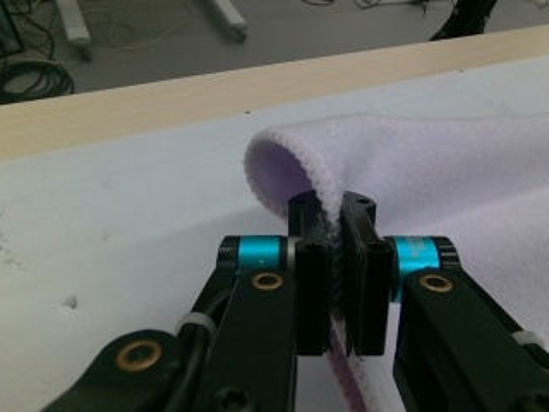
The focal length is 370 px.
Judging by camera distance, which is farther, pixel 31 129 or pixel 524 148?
pixel 31 129

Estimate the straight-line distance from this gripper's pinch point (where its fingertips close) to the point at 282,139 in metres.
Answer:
0.031

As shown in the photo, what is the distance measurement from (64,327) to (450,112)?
0.907 feet

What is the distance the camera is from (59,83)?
48.14 inches

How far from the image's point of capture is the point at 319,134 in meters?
0.124

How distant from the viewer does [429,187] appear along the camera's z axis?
0.179m

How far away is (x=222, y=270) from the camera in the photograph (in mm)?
82

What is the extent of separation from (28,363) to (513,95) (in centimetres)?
36.8

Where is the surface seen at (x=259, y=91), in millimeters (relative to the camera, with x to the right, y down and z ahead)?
(-10, -84, 276)

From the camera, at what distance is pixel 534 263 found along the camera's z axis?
18.8 cm

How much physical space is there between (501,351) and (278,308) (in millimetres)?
35

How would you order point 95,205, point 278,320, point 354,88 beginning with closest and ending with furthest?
point 278,320
point 95,205
point 354,88

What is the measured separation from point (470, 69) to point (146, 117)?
0.904 ft

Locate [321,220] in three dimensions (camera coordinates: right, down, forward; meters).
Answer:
(0.012, 0.004, 0.092)

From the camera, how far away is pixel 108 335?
150 millimetres

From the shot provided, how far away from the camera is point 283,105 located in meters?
0.256

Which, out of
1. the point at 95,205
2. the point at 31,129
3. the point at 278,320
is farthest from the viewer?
the point at 31,129

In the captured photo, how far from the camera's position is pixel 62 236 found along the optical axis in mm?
175

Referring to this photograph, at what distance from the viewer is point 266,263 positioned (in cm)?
8.4

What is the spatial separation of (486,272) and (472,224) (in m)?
0.027

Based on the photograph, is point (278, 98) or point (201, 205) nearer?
point (201, 205)

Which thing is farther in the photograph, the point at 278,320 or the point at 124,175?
the point at 124,175

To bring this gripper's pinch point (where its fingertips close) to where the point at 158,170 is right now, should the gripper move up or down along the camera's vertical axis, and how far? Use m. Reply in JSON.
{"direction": "up", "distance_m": 0.027}

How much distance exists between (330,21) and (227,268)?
1868mm

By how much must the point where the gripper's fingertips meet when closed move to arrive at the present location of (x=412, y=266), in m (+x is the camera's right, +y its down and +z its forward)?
(0.015, 0.006, -0.033)

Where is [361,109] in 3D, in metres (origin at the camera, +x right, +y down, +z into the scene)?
(0.062, -0.069, 0.264)

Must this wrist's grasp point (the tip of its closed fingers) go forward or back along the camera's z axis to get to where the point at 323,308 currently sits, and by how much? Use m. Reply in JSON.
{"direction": "back", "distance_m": 0.032}
